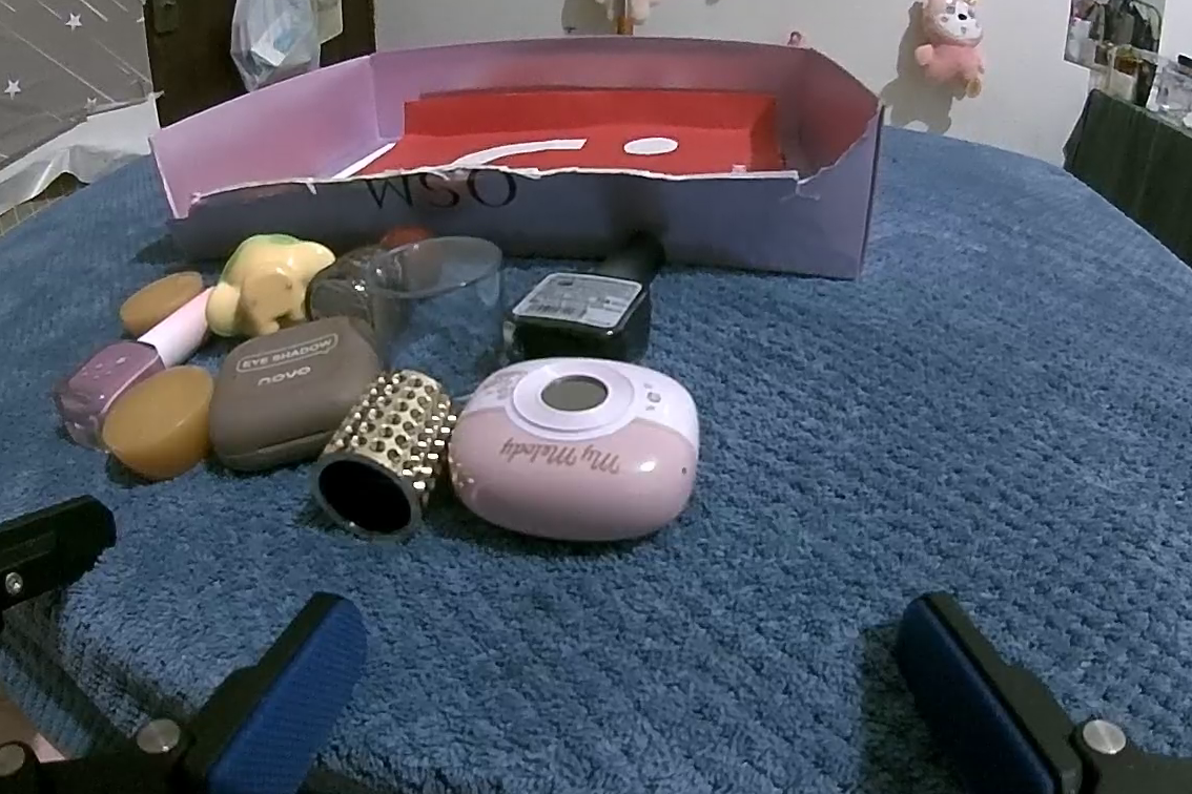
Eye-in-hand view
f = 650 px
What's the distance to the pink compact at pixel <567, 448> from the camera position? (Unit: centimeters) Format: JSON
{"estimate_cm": 12.1}

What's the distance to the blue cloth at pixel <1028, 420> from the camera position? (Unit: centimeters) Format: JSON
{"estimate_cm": 16.1}

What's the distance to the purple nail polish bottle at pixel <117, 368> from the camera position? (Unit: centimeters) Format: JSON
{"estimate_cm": 15.5}

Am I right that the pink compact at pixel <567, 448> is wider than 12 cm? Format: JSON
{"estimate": false}

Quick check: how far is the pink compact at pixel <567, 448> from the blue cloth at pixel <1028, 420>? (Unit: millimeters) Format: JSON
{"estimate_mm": 133}

